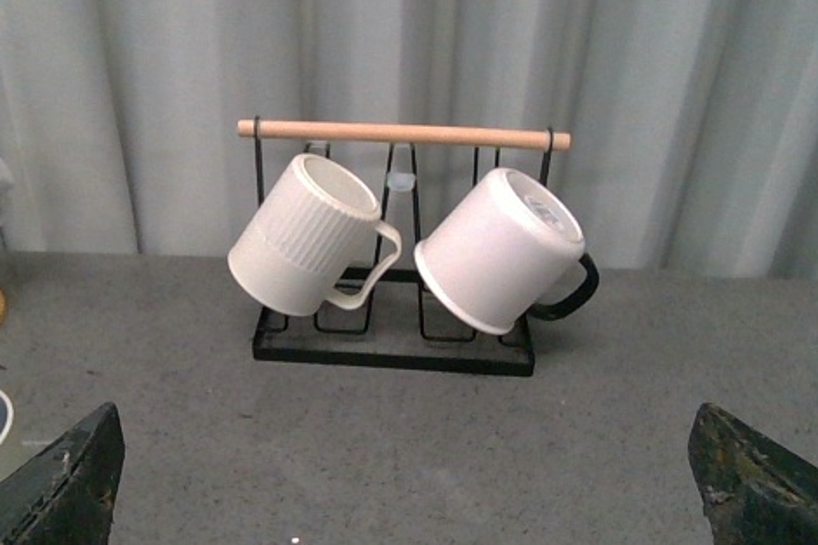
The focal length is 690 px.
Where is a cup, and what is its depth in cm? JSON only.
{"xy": [318, 216], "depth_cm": 47.7}
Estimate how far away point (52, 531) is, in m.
0.078
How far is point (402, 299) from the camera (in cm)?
63.1
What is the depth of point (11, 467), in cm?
36.2
